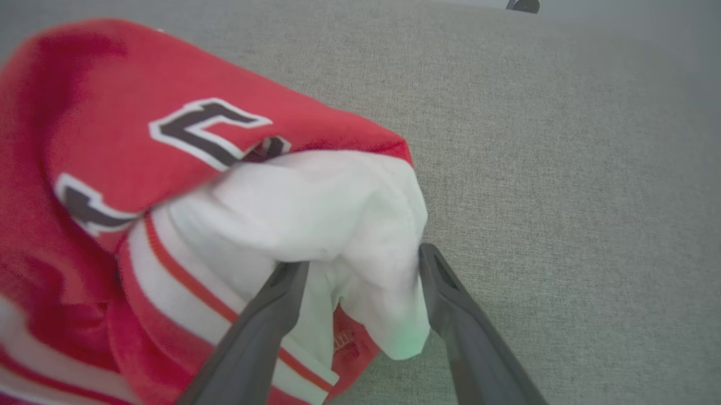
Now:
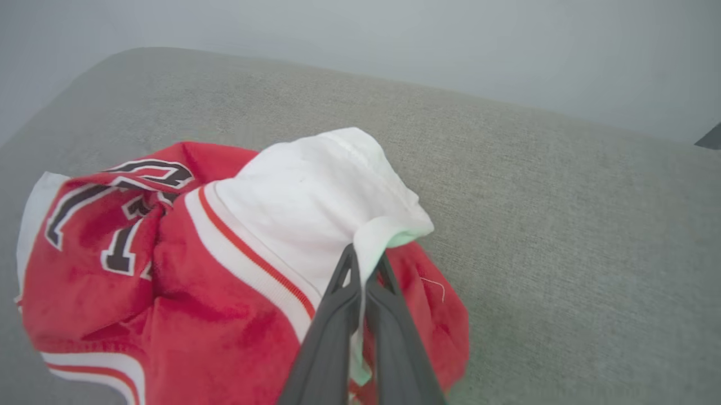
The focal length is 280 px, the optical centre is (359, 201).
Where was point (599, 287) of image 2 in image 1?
[360, 104]
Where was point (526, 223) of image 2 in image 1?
[298, 67]
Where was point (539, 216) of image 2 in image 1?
[310, 60]
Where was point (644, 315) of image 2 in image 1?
[398, 117]
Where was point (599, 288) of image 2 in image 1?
[359, 105]
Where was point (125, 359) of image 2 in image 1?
out of view
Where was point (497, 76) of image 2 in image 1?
out of view
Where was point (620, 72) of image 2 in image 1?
out of view
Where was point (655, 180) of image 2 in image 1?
[418, 21]
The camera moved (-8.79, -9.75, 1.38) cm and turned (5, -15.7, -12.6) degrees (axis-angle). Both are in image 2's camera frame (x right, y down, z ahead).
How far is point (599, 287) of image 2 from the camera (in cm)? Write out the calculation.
Match in image 1: (360, 104)
Lens distortion: too large to triangulate
Estimated depth ≈ 17.3 cm
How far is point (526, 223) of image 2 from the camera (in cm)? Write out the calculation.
Match in image 1: (298, 67)
Lens distortion: small
Without the rotation = (298, 67) rotated by (-5, 15.7, 12.6) degrees = (403, 95)
Parallax in y = 95 - 223 = -128 px
Pixels from centre = 95 - 201 = -106 px
Depth = (focal length * move down - pixels from centre * move ahead) / parallax = (280 * (-9.75) - (-106) * 1.38) / (-128) = (-2730 - (-146.28)) / (-128) = -2583.72 / (-128) = 20.2 cm
